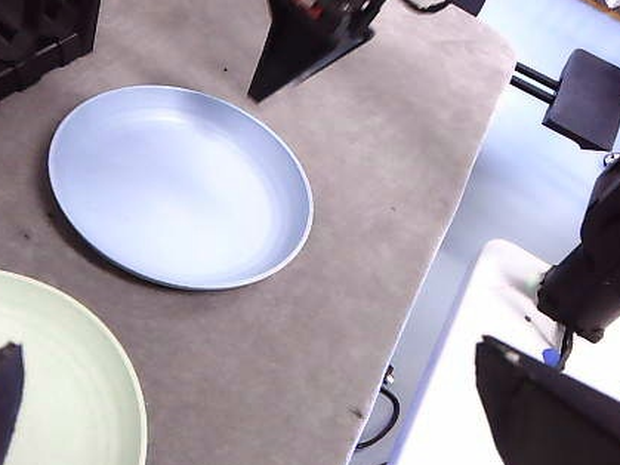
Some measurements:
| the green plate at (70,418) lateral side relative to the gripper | Left. |
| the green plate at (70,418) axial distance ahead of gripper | 20 centimetres. |
